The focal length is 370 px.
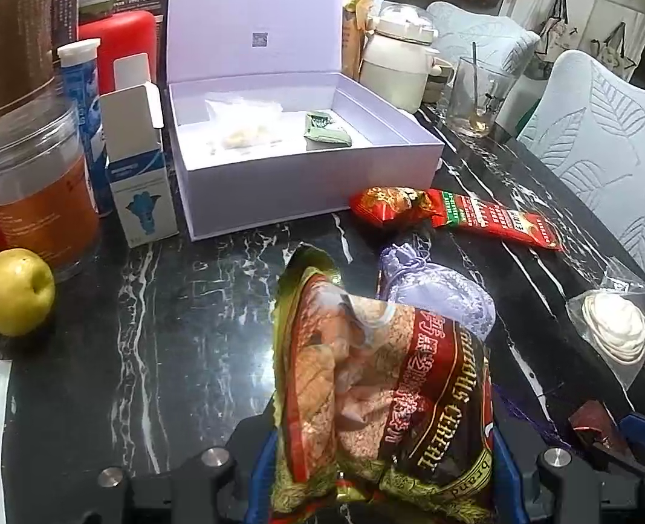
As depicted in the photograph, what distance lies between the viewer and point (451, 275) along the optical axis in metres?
0.210

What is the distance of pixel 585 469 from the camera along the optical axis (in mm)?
56

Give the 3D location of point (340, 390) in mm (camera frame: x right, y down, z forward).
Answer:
(4, 29, 81)

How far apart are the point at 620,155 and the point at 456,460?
1.859 feet

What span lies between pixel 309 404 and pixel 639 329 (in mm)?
305

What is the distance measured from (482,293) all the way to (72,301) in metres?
0.272

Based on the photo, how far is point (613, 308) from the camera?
0.238 meters

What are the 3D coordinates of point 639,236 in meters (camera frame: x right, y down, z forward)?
(0.424, -0.045, 0.366)

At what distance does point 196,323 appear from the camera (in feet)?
0.707

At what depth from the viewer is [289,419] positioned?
3.09 inches

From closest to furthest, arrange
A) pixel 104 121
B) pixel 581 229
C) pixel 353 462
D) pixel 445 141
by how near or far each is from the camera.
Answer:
pixel 353 462 → pixel 104 121 → pixel 581 229 → pixel 445 141

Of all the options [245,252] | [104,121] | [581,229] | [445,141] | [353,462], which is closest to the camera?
[353,462]

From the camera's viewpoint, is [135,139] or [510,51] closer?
[135,139]

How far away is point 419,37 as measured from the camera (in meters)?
0.411

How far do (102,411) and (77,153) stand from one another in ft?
0.528

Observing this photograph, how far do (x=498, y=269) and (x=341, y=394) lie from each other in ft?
0.811

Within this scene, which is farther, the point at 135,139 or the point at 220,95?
the point at 220,95

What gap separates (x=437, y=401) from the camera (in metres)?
0.082

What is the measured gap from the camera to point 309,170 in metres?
0.272

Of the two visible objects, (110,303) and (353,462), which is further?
(110,303)

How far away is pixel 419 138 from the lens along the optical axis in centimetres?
33.9

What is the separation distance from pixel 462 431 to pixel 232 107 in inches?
14.62

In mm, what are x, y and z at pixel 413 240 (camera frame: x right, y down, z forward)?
(73, -18, 296)
